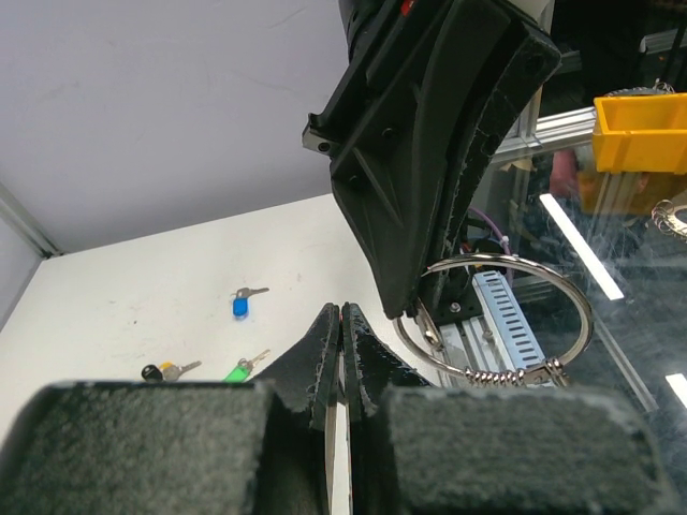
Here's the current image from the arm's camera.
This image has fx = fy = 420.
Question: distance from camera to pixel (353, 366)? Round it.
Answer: About 0.09 metres

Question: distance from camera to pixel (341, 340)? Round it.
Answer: About 0.11 metres

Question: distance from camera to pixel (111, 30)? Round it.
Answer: About 0.63 metres

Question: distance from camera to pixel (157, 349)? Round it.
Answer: About 0.63 metres

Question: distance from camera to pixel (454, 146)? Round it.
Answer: About 0.17 metres

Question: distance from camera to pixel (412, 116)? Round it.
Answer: About 0.18 metres

